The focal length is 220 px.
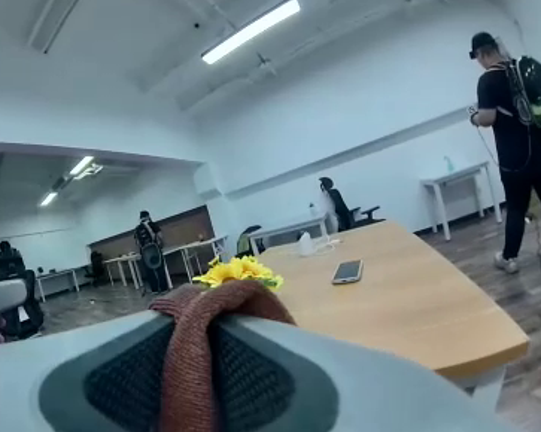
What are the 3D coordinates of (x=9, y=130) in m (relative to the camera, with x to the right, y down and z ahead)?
(-2.108, -0.707, 0.949)

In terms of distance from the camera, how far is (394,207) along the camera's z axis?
3.240 metres

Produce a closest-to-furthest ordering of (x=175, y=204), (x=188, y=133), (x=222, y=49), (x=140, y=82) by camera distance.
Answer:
(x=222, y=49) < (x=140, y=82) < (x=188, y=133) < (x=175, y=204)

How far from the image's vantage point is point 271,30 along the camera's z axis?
257.4 cm

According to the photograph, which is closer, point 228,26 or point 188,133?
point 228,26

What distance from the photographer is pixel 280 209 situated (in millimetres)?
3773

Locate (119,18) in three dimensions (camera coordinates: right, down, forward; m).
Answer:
(-1.465, -2.188, 1.515)

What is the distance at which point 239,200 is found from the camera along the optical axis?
3977 millimetres

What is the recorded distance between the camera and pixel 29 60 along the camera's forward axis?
3.477ft

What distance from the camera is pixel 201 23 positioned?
84.18 inches

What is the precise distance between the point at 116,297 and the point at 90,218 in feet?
10.508

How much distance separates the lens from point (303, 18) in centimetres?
250.6

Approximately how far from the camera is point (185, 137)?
3392mm

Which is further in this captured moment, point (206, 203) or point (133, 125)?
point (206, 203)

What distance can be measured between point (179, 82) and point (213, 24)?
1.112 metres

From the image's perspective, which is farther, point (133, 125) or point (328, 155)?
point (328, 155)

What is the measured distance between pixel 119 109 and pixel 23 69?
1262mm

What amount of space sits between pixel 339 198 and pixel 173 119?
2749 millimetres

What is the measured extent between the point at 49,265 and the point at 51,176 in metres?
2.427

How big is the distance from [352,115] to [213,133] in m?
2.306

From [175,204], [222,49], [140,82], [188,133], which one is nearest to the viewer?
[222,49]

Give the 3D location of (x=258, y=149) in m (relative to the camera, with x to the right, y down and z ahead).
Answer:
(-0.165, -1.085, 3.635)

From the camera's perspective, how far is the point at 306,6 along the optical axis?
91.23 inches
